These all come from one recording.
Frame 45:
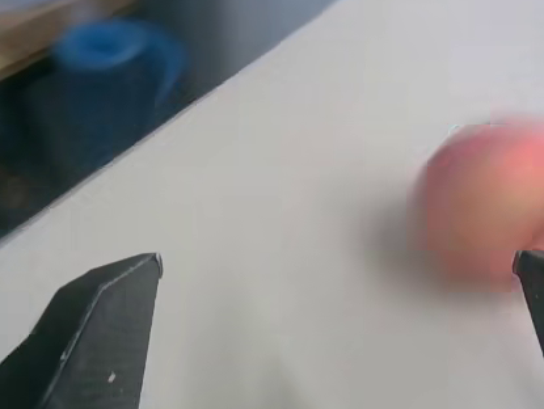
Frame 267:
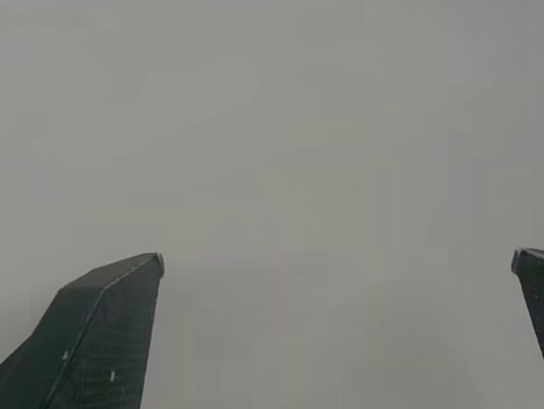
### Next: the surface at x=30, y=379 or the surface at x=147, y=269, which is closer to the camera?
the surface at x=30, y=379

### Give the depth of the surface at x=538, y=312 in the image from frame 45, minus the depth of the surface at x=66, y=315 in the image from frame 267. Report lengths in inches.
1.1 inches

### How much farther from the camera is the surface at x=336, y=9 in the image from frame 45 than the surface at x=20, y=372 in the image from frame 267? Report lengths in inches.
13.0 inches

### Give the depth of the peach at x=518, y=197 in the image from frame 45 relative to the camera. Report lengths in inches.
6.7 inches

